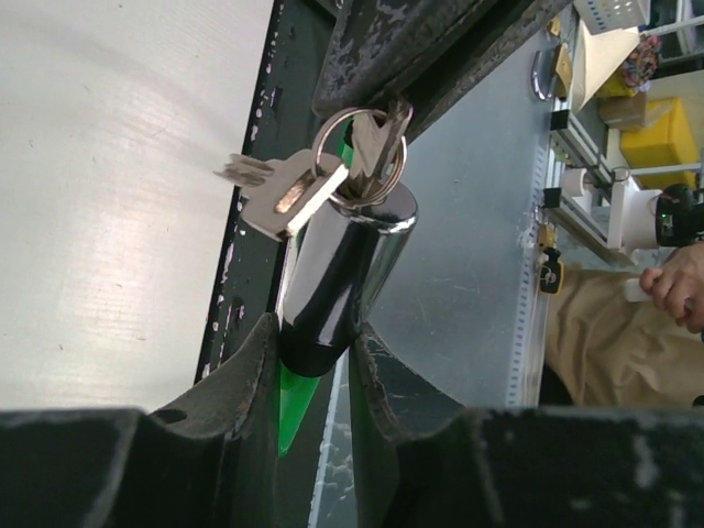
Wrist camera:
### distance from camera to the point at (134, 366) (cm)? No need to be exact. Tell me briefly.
Its depth is about 26cm.

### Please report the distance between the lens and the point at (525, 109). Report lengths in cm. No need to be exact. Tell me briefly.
About 65cm.

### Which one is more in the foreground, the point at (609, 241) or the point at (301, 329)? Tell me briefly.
The point at (301, 329), by the look of it.

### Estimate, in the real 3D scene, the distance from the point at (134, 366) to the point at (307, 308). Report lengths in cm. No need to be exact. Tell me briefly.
Estimated: 19cm.

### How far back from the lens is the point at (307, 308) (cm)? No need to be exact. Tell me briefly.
Depth: 11cm.

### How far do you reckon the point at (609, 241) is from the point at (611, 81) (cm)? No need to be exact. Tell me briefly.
The distance is about 321cm.

